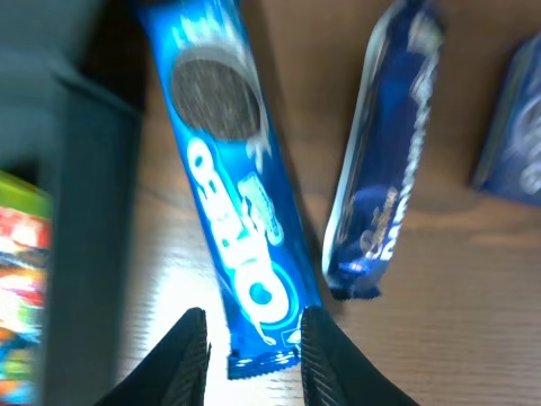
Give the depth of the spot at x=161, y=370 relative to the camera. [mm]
64mm
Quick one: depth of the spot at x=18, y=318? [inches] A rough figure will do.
7in
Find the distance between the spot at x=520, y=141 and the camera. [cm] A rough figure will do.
18cm
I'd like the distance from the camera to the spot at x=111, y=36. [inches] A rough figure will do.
7in
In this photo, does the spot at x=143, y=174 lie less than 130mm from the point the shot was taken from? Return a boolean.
false
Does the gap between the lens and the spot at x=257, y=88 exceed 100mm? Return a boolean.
true
